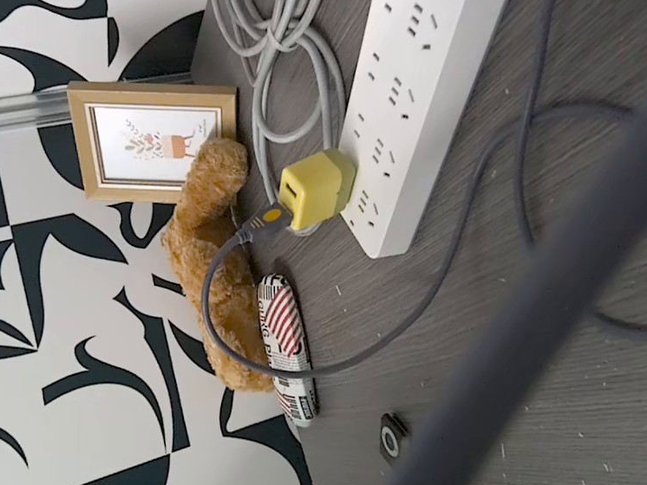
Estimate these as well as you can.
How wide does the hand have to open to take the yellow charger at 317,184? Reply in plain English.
Approximately 2 inches.
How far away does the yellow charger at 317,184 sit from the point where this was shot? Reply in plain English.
It's roughly 15 inches from the lens.
